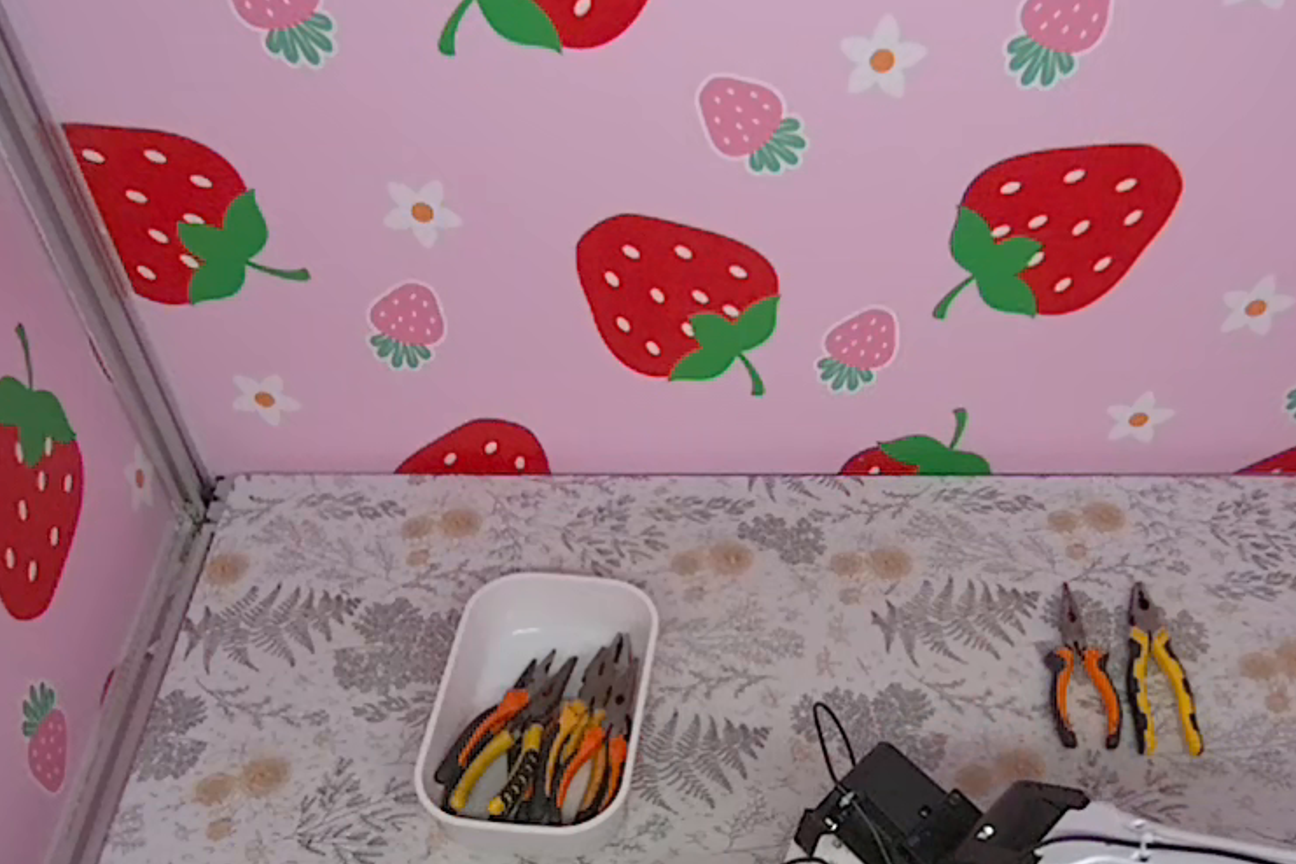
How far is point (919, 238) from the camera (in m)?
1.076
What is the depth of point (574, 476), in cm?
124.2
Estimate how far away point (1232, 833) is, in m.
0.999
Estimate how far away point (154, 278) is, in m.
1.095
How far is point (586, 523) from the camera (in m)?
1.209
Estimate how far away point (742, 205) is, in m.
1.045
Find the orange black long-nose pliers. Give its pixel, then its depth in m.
(1076, 649), 1.094 m
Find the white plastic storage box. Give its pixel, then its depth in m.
(504, 625), 1.079 m
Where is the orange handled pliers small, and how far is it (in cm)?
(607, 738), 101.0 cm
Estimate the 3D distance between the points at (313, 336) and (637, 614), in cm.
39.2
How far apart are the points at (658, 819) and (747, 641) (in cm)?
19.2
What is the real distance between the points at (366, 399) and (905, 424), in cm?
50.8
